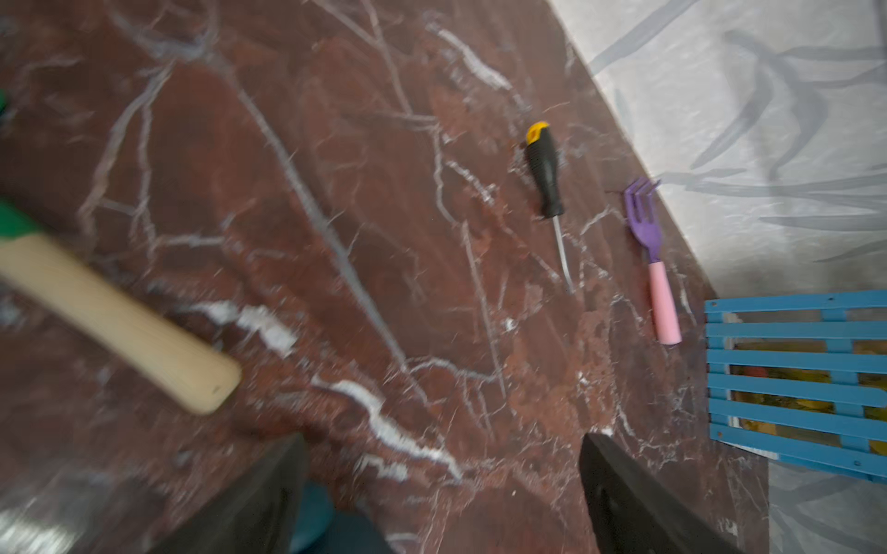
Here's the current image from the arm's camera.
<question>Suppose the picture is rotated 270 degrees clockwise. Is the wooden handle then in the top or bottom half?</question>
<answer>bottom</answer>
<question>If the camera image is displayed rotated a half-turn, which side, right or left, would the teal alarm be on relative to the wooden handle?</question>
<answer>left</answer>
